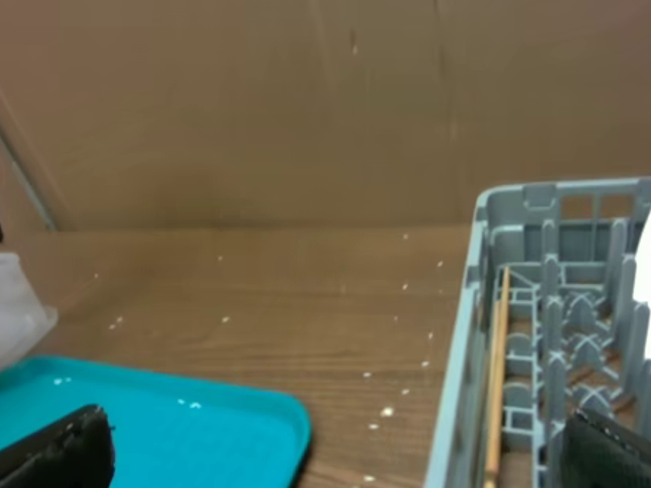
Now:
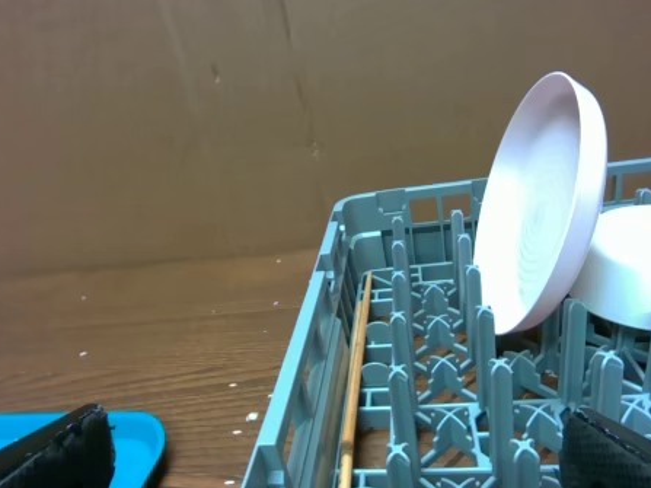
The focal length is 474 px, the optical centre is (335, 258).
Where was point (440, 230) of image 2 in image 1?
[592, 230]
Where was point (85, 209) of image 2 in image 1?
[221, 173]
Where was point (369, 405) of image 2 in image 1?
[510, 426]
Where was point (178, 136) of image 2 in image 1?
[312, 107]
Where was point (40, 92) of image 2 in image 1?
[184, 62]
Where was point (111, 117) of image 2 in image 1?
[249, 87]
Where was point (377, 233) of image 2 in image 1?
[520, 228]
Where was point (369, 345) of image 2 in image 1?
[509, 356]
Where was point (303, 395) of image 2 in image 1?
[459, 433]
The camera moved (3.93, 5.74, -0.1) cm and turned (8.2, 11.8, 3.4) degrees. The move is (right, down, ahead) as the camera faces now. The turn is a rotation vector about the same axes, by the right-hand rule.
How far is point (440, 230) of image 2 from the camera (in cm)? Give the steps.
In image 1: (592, 230)
Lens distortion: small
Without the rotation = (592, 230) rotated by (-8.2, -11.8, -3.4) degrees = (477, 286)
Parallax in y = 286 - 230 = 56 px
Pixels from centre = 286 - 258 = 28 px
Depth = (focal length * move down - pixels from centre * move ahead) / parallax = (474 * 5.74 - 28 * (-0.1)) / 56 = (2720.76 - (-2.8)) / 56 = 2723.56 / 56 = 48.6 cm
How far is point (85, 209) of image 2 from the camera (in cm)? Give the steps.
In image 1: (221, 173)
Lens distortion: small
Without the rotation = (221, 173) rotated by (-8.2, -11.8, -3.4) degrees = (110, 248)
Parallax in y = 248 - 209 = 39 px
Pixels from centre = 248 - 258 = -10 px
Depth = (focal length * move down - pixels from centre * move ahead) / parallax = (474 * 5.74 - (-10) * (-0.1)) / 39 = (2720.76 - 1) / 39 = 2719.76 / 39 = 69.7 cm
